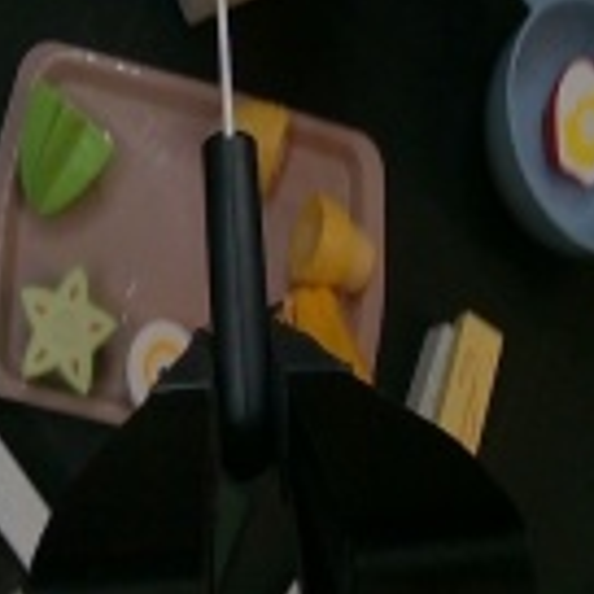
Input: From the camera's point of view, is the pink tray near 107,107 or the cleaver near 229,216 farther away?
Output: The pink tray.
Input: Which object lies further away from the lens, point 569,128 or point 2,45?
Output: Point 569,128.
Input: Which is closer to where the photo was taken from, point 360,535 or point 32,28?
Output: Point 360,535.
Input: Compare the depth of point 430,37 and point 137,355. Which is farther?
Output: Point 430,37.
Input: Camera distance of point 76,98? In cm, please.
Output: 37.5 cm.
